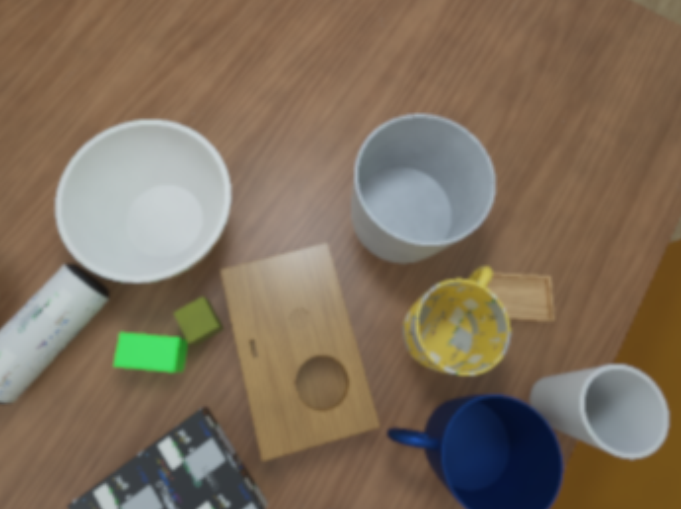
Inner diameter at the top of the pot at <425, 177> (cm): 12
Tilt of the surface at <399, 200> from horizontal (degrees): 0
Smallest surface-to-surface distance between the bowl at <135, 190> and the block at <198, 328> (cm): 3
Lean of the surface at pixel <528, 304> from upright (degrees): 90
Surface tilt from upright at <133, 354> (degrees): 90
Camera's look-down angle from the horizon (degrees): 75
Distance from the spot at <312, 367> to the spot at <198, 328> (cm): 12
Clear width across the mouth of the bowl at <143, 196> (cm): 15
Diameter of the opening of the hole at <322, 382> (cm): 5
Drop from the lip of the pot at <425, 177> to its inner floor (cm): 10
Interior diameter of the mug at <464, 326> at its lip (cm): 8
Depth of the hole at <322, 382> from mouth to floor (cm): 3
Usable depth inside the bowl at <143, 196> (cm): 7
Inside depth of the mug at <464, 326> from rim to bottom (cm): 8
